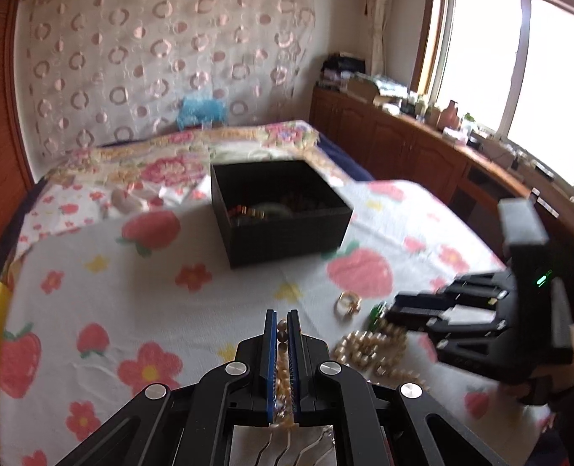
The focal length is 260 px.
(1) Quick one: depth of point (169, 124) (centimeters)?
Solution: roughly 174.8 cm
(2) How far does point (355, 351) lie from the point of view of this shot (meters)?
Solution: roughly 0.190 m
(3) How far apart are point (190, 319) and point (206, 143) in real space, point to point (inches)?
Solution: roughly 45.8 in
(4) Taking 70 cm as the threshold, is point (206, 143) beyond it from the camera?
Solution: yes
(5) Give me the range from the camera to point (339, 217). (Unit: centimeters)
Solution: roughly 25.7 cm
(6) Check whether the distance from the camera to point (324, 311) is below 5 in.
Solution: no
